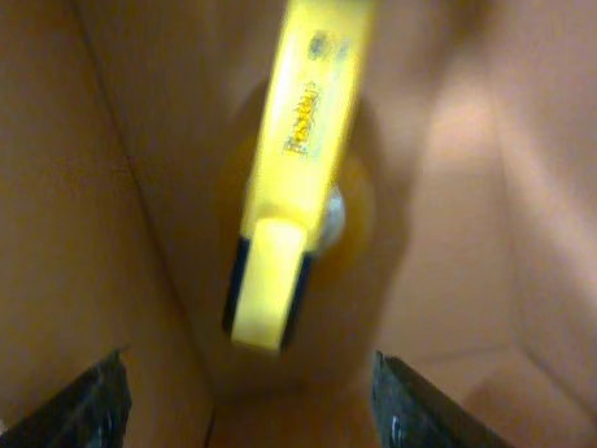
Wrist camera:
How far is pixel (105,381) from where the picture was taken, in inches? About 3.0 inches
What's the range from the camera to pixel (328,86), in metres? About 0.119 metres
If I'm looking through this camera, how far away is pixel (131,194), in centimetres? About 15.9 centimetres
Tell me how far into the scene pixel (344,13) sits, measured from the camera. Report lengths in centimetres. About 11.5 centimetres
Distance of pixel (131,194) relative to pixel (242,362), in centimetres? About 8.5 centimetres
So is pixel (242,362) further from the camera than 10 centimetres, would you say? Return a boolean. True
